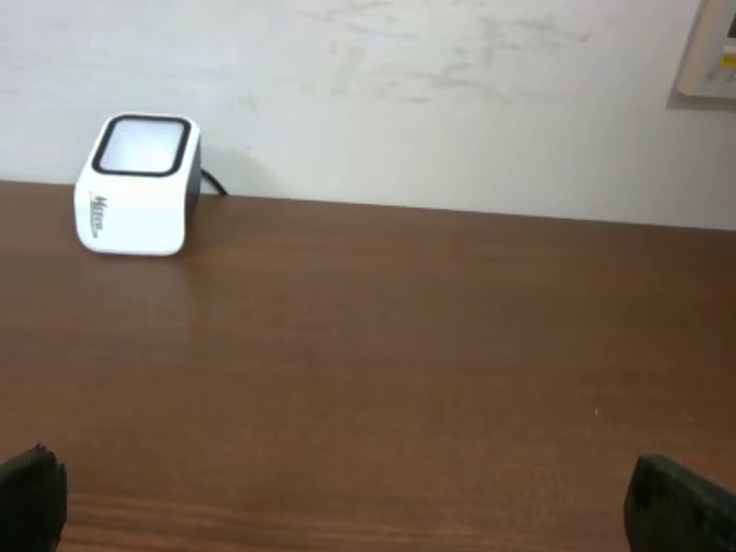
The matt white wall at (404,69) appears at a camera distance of 22.5 inches.
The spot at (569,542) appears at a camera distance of 11.4 inches.
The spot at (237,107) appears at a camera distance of 22.8 inches.
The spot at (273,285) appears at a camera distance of 18.4 inches.
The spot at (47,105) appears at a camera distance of 22.5 inches.
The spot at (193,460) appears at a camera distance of 12.1 inches.
